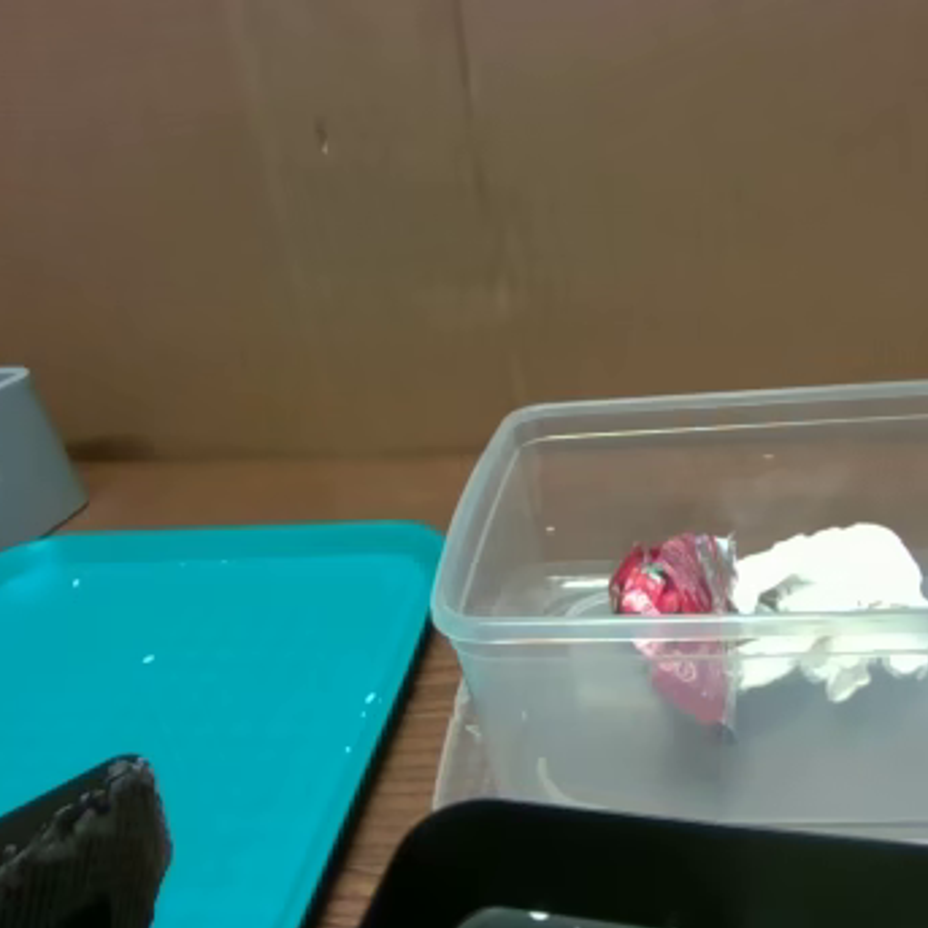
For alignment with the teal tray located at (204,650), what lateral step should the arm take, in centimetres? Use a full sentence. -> Taken left-right from the claw, the teal tray located at (204,650) is located 19.3 cm to the left.
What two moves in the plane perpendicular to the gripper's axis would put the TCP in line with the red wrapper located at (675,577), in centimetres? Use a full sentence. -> The gripper should go 4.1 cm to the right and 13.1 cm down.
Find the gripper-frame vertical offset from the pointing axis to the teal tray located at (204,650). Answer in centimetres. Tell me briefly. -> Move 19.1 cm down.
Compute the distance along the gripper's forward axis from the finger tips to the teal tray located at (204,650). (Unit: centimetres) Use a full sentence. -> The approach-axis offset between the TCP and the teal tray located at (204,650) is 29.6 cm.
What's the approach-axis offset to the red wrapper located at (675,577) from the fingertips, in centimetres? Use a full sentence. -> Depth-wise, along the approach, the red wrapper located at (675,577) lies in front of the fingers by 27.1 cm.
